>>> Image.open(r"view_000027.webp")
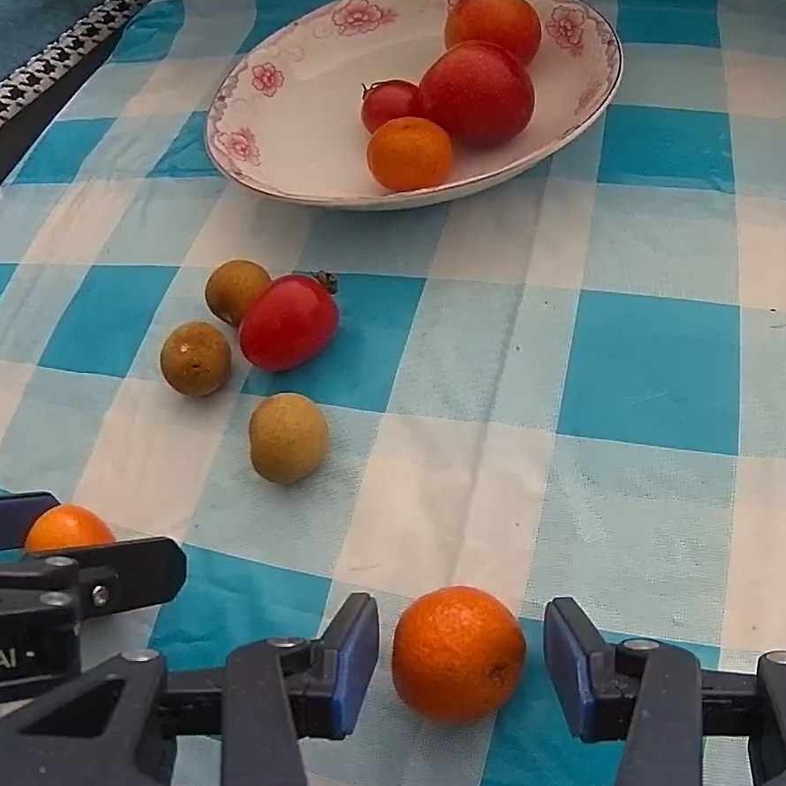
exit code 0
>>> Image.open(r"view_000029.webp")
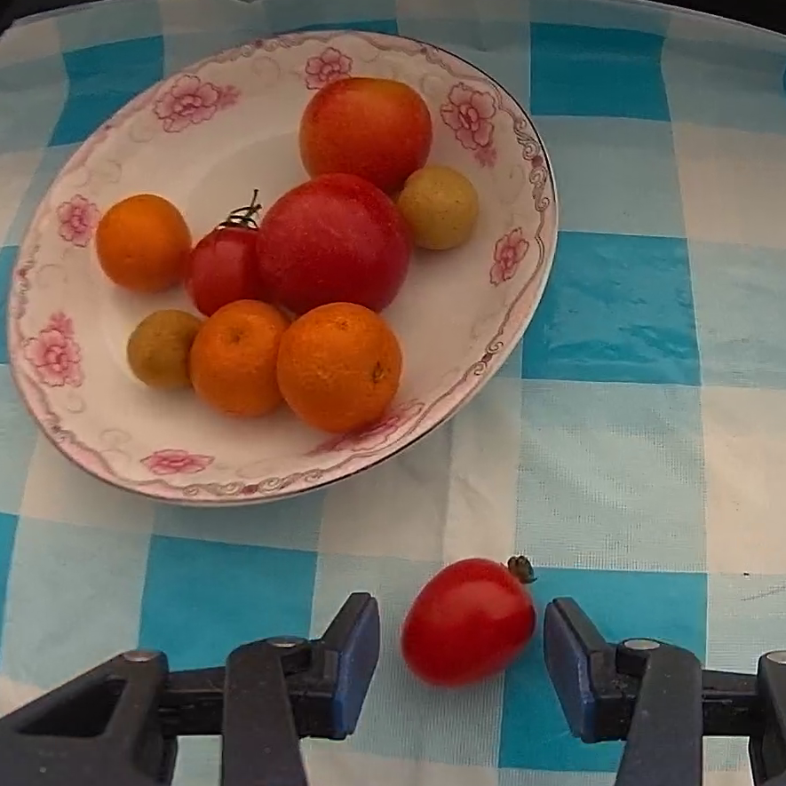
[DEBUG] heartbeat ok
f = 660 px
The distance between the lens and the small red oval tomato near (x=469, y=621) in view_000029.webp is 14 cm.
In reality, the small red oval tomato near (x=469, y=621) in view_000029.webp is 3 cm wide.
